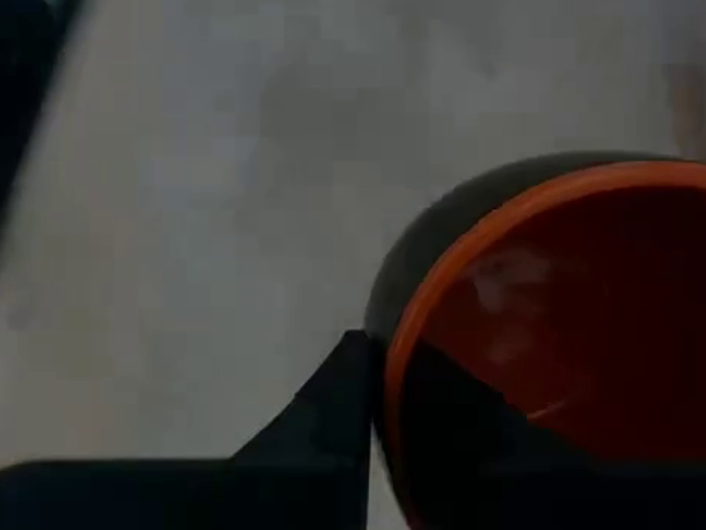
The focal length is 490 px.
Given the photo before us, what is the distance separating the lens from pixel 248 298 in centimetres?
26.5

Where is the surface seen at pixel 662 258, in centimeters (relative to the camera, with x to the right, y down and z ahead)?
(7.3, -0.1, 11.7)

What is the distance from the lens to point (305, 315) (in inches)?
10.50

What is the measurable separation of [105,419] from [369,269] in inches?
6.23

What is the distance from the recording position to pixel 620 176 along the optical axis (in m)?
0.08

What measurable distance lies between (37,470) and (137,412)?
9.41 inches

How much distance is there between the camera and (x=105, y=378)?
0.25 meters

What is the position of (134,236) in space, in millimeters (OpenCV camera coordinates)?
(-121, -16, 267)

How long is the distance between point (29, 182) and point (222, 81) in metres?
0.12

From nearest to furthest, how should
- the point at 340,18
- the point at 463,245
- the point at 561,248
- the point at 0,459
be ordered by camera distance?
1. the point at 463,245
2. the point at 561,248
3. the point at 0,459
4. the point at 340,18

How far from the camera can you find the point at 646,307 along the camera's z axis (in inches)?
5.05

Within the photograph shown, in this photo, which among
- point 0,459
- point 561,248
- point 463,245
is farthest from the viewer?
point 0,459

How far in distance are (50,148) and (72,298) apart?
89 millimetres

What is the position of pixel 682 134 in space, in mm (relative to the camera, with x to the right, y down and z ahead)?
(207, -82, 314)

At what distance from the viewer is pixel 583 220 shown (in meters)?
0.12

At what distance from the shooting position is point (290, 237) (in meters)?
0.28

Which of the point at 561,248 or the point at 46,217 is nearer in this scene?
the point at 561,248

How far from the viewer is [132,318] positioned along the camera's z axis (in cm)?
25.7

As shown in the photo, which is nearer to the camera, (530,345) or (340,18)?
(530,345)

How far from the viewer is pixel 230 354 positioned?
0.846 ft

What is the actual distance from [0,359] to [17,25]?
0.19 m

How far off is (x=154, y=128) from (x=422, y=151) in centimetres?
15.9

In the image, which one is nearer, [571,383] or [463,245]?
[463,245]
